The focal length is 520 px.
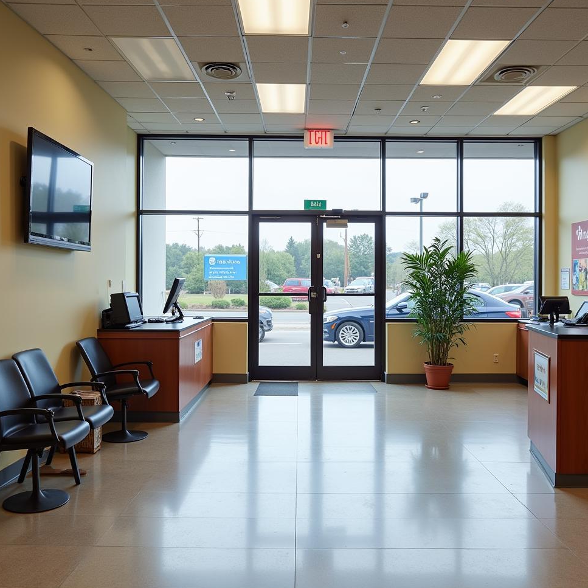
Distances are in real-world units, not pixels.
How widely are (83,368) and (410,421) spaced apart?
3.43m

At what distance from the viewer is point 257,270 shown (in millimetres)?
7712

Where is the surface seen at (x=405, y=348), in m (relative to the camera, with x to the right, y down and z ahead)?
(1.66, 0.80, 7.65)

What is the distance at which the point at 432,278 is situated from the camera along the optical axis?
719 cm

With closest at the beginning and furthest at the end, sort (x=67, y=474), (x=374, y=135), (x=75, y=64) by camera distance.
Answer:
1. (x=67, y=474)
2. (x=75, y=64)
3. (x=374, y=135)

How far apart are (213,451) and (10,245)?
2.32m

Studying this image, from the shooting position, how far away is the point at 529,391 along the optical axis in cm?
448

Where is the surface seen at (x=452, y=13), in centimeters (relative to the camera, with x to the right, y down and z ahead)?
(124, -220, 402)

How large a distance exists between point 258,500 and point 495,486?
1.71 metres

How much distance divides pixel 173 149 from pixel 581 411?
6.36 m

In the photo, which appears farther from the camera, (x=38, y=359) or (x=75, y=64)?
(x=75, y=64)

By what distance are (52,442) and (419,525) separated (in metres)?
2.32

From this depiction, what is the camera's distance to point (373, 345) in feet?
25.7

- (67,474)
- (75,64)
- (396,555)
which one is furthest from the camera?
(75,64)

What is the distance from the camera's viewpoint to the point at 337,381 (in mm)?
7710

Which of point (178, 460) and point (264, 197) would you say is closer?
point (178, 460)

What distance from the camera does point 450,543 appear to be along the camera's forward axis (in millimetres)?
2862

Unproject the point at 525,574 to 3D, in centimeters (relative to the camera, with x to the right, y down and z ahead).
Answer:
(115, 140, 255)

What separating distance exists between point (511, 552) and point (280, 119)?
560 cm

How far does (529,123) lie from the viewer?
6.84 m

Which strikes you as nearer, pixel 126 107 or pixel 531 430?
pixel 531 430

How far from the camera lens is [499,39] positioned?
4.45 m

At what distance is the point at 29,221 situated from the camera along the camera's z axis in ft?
13.0
